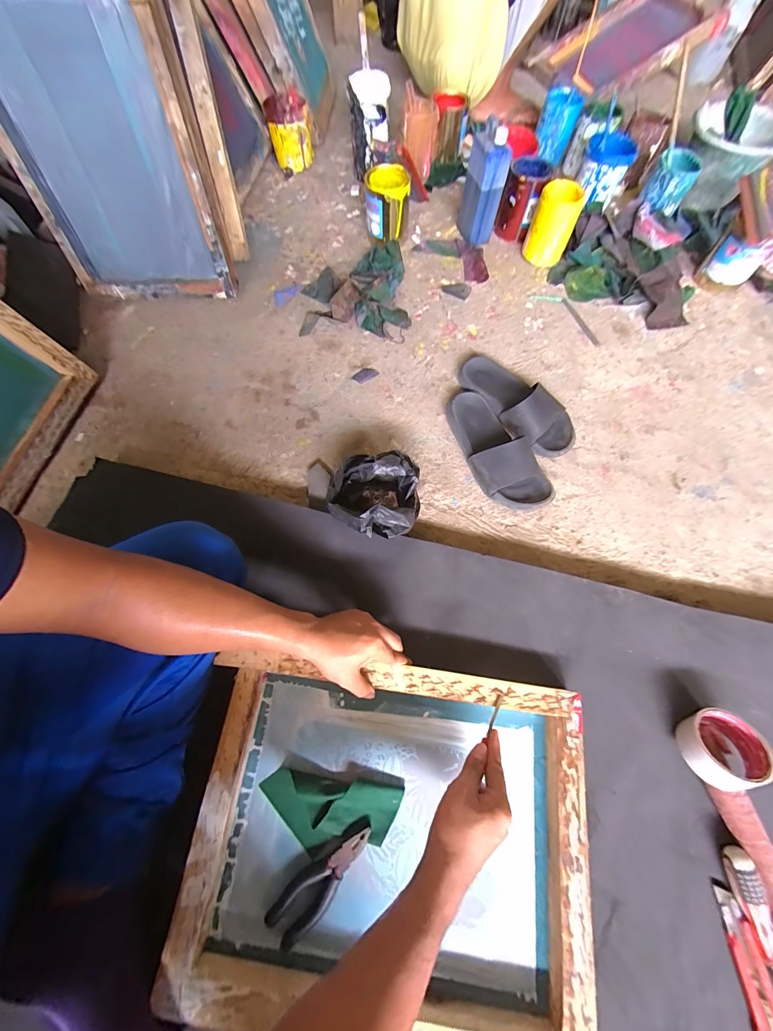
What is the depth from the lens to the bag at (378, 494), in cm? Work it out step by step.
Opposite edges: (325, 498), (419, 498)
Real size across the view ~ 16.3 cm
Size in the image = 419 - 325 = 94 px
Focal length ~ 350 px
Distance from the camera = focal length * real size / size in the image = 350 * 16.3 / 94 = 60.7 cm
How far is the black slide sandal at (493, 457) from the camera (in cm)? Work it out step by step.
Opposite edges: (463, 390), (528, 510)
Real size across the view ~ 26.7 cm
Size in the image = sqrt((528 - 463)**2 + (510 - 390)**2) = 136 px
Distance from the camera = focal length * real size / size in the image = 350 * 26.7 / 136 = 68.7 cm
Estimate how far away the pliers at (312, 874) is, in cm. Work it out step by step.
Opposite edges: (371, 829), (280, 944)
Real size across the view ~ 18.1 cm
Size in the image = sqrt((371 - 280)**2 + (944 - 829)**2) = 147 px
Distance from the camera = focal length * real size / size in the image = 350 * 18.1 / 147 = 43.1 cm
